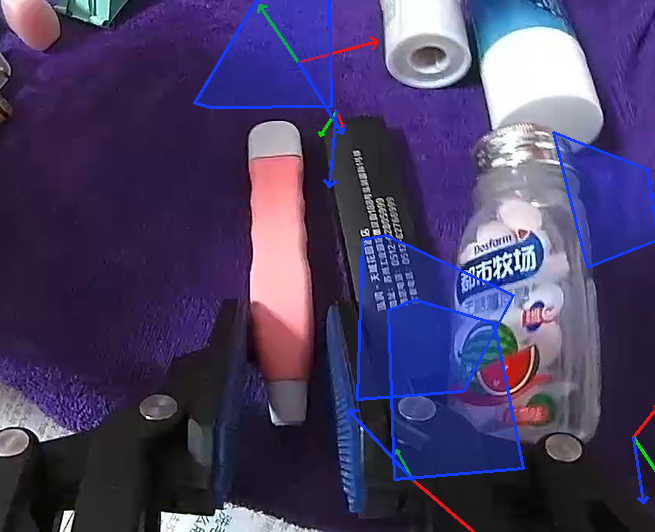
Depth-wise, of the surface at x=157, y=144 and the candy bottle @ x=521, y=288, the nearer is the candy bottle @ x=521, y=288.
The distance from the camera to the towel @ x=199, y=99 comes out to 16 cm.
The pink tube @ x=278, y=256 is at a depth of 13 cm.
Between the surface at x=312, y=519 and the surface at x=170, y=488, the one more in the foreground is the surface at x=170, y=488.
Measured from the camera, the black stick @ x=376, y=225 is 13 cm away.
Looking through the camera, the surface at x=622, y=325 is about 12 cm away.
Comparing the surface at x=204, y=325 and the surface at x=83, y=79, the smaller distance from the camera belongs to the surface at x=204, y=325.
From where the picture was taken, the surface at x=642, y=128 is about 13 cm away.
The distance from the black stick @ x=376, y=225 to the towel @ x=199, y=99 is 8 cm.
